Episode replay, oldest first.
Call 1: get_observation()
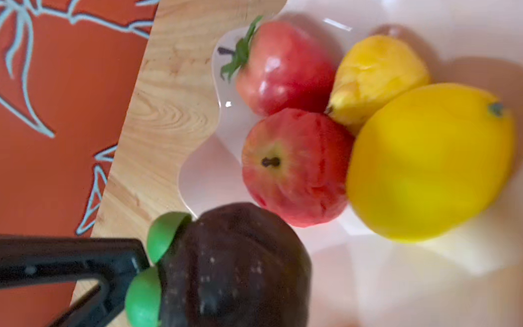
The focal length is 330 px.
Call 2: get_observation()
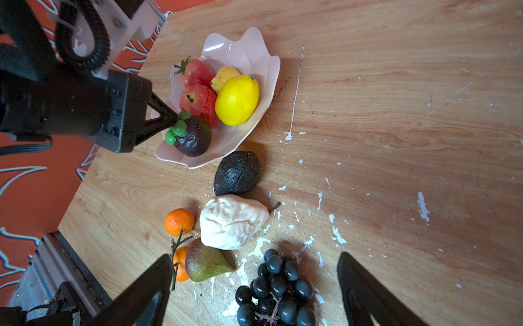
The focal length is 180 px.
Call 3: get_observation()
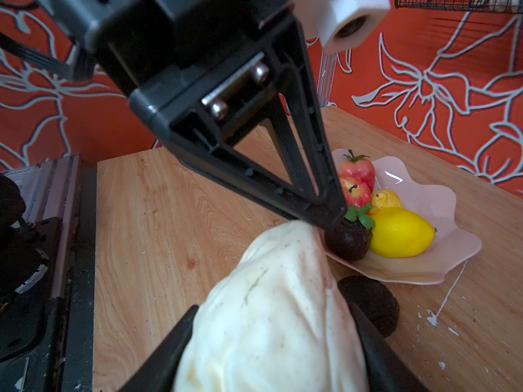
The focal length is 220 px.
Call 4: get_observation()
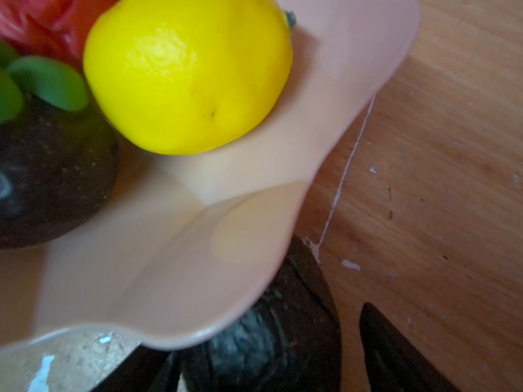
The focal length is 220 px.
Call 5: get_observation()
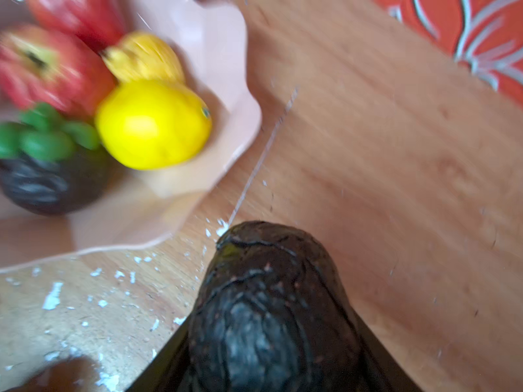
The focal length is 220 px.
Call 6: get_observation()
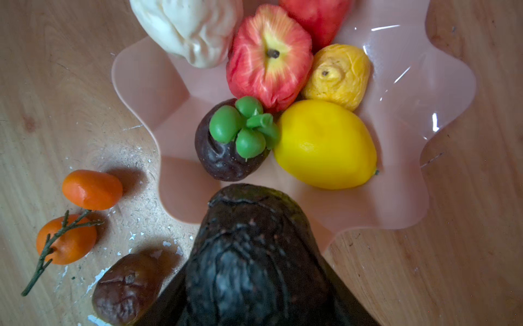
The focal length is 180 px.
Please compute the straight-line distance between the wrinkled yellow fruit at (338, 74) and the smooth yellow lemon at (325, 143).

5.1 centimeters

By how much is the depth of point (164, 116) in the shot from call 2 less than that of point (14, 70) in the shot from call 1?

25.9 centimeters

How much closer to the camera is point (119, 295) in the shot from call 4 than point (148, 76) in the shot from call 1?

45.3 centimeters

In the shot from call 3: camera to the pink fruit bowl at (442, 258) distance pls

26.3 centimeters

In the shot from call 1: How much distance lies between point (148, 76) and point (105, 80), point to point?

8.8 centimeters

